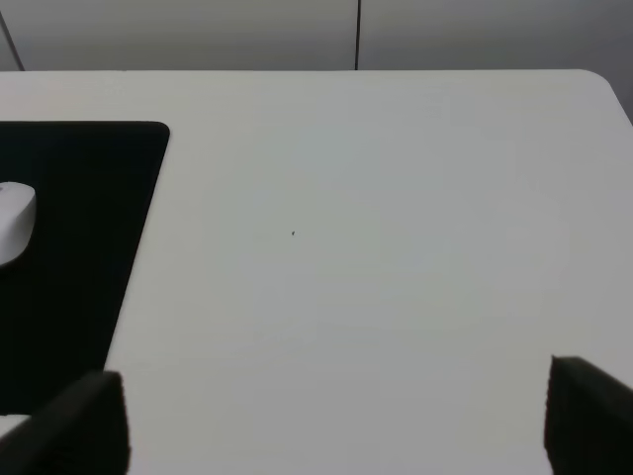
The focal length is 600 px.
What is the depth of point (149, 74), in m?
0.648
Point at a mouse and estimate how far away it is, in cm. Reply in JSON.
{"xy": [15, 223], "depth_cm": 47.5}
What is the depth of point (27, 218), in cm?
48.7
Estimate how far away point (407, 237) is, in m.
0.495
